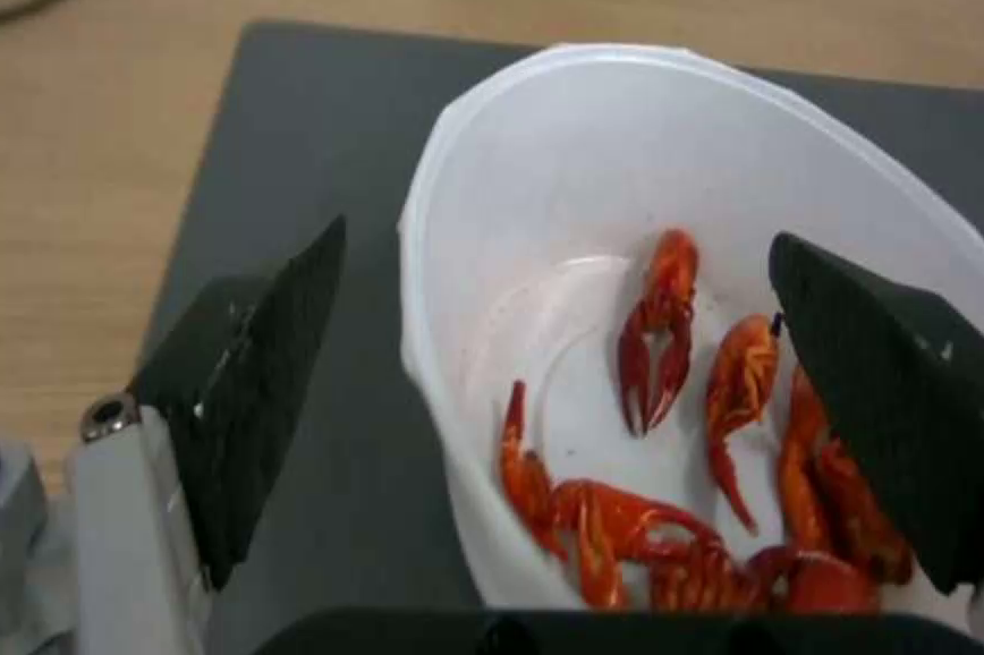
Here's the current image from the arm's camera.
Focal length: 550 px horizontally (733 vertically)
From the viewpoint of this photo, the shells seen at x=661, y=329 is 27.8 centimetres away.
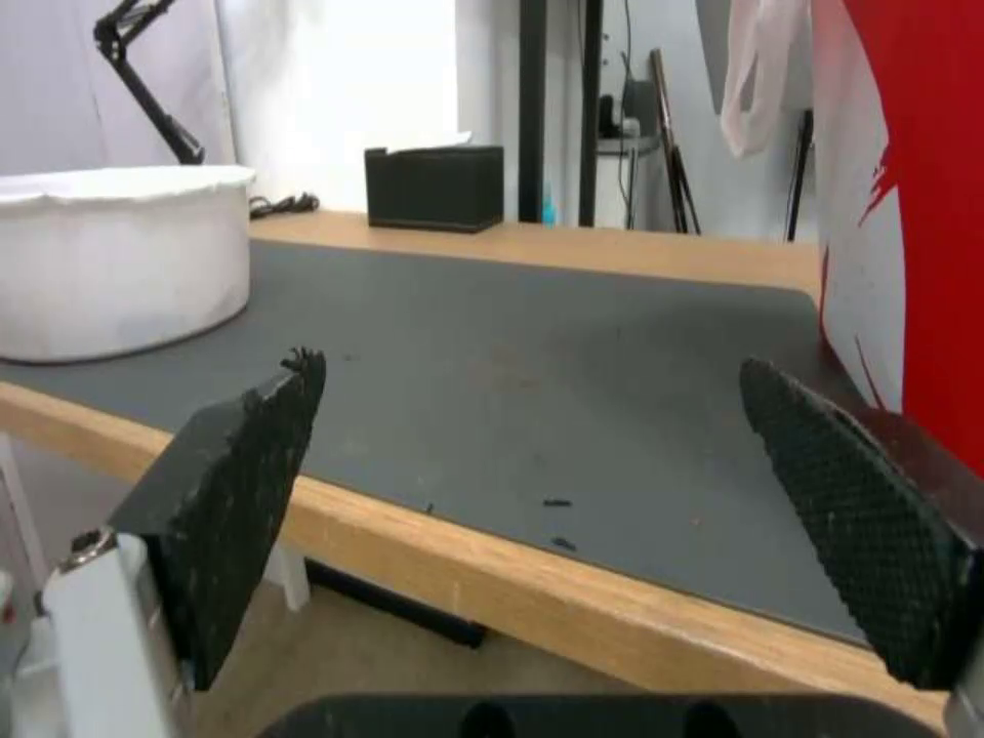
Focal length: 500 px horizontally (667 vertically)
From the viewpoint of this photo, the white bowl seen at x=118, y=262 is 35.6 centimetres away.
